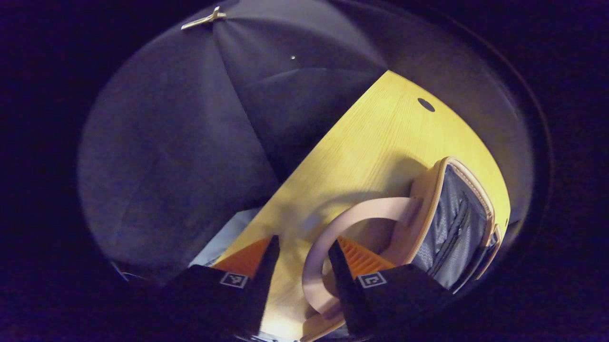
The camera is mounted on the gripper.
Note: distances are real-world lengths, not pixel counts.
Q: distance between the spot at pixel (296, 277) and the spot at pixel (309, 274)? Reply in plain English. The real-world distance between the spot at pixel (296, 277) and the spot at pixel (309, 274) is approximately 1.7 in.
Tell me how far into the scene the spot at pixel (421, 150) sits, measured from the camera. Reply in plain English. Relative to the camera, the spot at pixel (421, 150) sits at a depth of 7.2 in.
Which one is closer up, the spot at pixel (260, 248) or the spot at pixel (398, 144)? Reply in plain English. Measured from the camera, the closer of the spot at pixel (260, 248) and the spot at pixel (398, 144) is the spot at pixel (260, 248).
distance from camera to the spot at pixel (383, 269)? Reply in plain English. The distance from the camera to the spot at pixel (383, 269) is 2.7 in.
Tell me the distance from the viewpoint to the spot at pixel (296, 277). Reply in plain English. In this image, the depth of the spot at pixel (296, 277) is roughly 5.0 in.
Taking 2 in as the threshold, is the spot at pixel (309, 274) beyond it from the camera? yes
